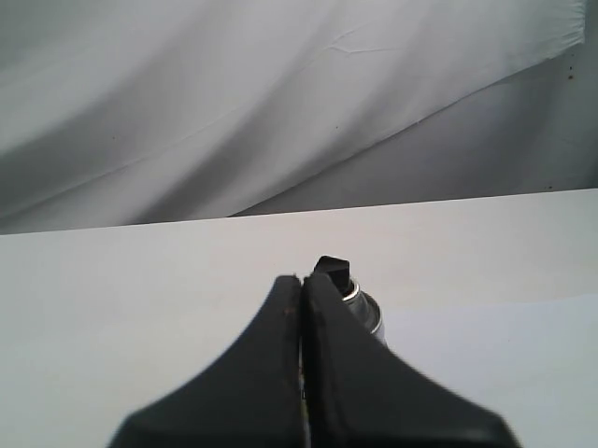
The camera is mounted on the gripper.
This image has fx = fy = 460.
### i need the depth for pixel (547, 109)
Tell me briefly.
Depth: 97.7 centimeters.

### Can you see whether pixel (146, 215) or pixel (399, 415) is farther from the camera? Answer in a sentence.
Pixel (146, 215) is further.

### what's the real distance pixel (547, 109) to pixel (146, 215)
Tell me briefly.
Around 84.5 centimeters.

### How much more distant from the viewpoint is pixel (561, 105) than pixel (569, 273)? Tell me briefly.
Something like 46.9 centimeters.

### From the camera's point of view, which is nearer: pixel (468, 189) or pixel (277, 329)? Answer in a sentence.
Pixel (277, 329) is closest.

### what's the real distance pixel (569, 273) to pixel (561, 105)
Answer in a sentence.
It's about 60.6 centimeters.

